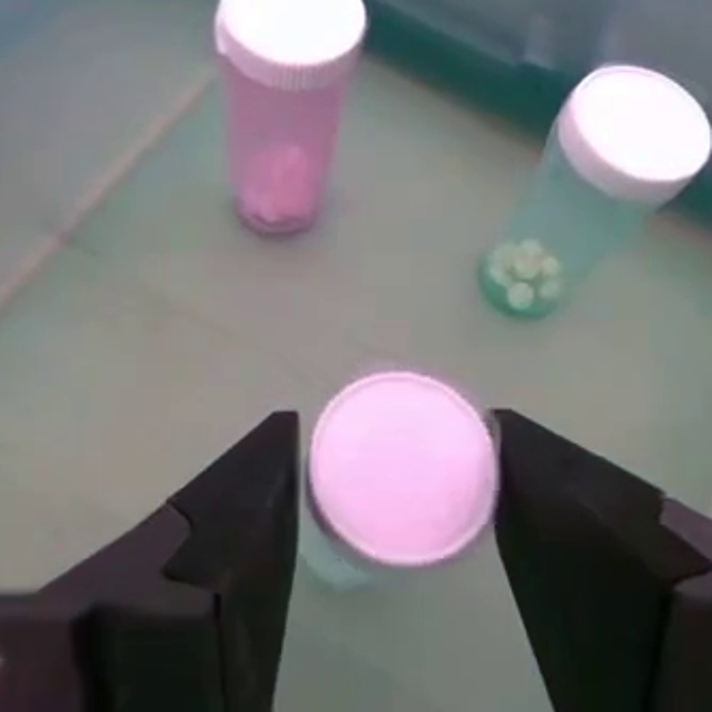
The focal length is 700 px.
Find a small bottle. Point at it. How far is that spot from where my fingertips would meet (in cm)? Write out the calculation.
Where the fingertips would meet: pixel (406, 447), depth ≈ 10.9 cm
Small bottle: pixel (627, 148), depth ≈ 12.3 cm
Ahead = object depth − fingertip depth = 12.3 − 10.9 = 1.4 cm
Right of the fingertips ≈ 4.1 cm
Down from the fingertips ≈ -5.1 cm
Straight-line distance = √(ahead² + right² + down²) = √(1.4² + 4.1² + (-5.1)²) = 6.7 cm
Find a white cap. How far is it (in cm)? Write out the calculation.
Location: (290, 7)
Edge pixels: (216, 24), (365, 24)
Size in pixels = 365 − 216 = 149 px
Actual size ≈ 2.7 cm
Depth = focal length × actual size ÷ size in pixels = 700 × 2.7 ÷ 149 = 12.7 cm
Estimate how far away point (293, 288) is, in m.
0.17
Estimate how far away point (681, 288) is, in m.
0.18
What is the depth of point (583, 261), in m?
0.15
